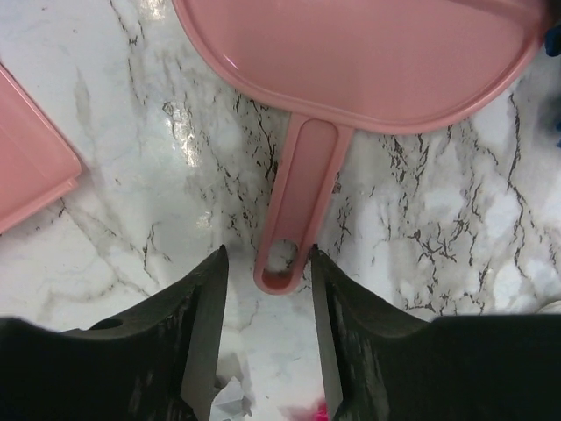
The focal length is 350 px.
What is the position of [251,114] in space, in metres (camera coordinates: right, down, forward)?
(-0.012, -0.036, 0.126)

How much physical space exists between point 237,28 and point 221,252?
3.21 inches

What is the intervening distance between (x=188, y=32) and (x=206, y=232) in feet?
0.255

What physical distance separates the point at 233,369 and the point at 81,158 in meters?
0.131

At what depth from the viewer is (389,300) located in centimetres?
16.4

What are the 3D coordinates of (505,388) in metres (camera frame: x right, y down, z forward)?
(0.023, 0.018, 0.035)

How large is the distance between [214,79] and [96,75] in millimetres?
42

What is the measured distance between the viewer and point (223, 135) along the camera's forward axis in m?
0.130

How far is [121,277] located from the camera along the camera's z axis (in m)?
0.161

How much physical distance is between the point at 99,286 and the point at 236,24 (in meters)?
0.132

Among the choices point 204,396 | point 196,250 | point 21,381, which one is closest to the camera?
point 21,381

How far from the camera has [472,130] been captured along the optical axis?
0.417 feet

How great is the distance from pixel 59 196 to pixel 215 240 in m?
0.062

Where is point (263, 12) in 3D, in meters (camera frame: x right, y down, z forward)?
(-0.006, -0.064, 0.109)

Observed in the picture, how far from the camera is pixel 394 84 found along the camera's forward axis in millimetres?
117

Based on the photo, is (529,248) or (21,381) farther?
(529,248)

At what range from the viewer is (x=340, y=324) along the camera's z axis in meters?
0.087

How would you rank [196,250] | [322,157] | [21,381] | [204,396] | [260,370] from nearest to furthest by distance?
1. [21,381]
2. [204,396]
3. [322,157]
4. [196,250]
5. [260,370]

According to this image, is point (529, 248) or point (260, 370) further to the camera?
point (260, 370)

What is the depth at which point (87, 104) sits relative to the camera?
0.412 ft

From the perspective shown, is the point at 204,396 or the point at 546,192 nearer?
the point at 204,396

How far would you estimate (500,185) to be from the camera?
137mm

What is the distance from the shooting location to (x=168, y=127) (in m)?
0.129
